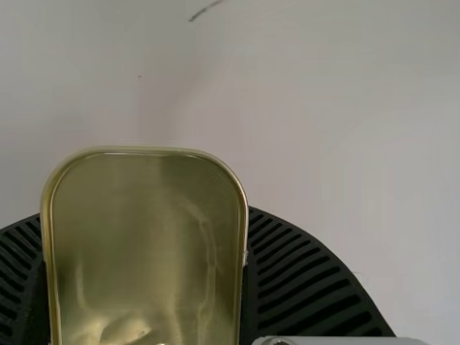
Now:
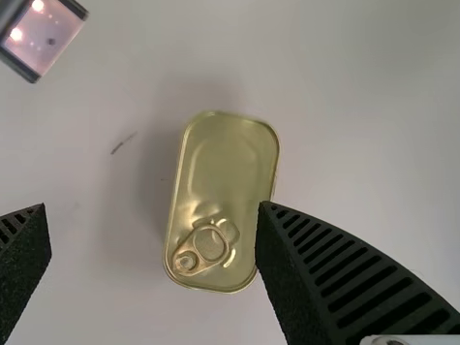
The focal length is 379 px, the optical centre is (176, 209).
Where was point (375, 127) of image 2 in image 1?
out of view
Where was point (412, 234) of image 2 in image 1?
out of view
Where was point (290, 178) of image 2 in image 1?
[393, 105]
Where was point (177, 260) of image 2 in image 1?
moved
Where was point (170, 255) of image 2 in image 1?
moved
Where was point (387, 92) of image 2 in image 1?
out of view
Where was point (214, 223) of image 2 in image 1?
moved
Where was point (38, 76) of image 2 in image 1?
out of view
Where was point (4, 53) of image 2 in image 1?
out of view
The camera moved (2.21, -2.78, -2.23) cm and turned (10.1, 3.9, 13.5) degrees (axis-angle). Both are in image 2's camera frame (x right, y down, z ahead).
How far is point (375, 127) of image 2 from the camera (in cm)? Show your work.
Match in image 1: out of view, so can't triangulate
Depth by eye ≈ 27.2 cm
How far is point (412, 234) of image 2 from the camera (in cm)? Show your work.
Match in image 1: out of view, so can't triangulate
Depth by eye ≈ 28.1 cm
